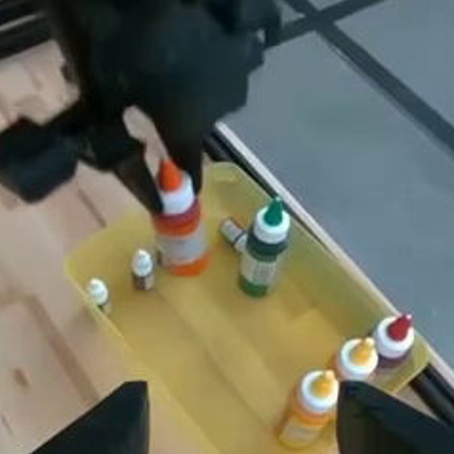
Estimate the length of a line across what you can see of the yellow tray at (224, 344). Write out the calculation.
Real span ≈ 19.0 cm
Edge pixels: (162, 384), (329, 254)
Span in pixels = √((329 - 162)² + (384 - 254)²) = 212 px
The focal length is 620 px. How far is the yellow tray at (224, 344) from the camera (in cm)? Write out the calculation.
Distance from the camera = focal length × real span / span in pixels = 620 × 19.0 / 212 = 55.6 cm
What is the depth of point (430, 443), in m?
0.083
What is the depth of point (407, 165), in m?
1.822
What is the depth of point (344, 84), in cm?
197.9
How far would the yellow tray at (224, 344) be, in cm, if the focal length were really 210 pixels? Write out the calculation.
Distance from the camera = focal length × real span / span in pixels = 210 × 19.0 / 212 = 18.8 cm
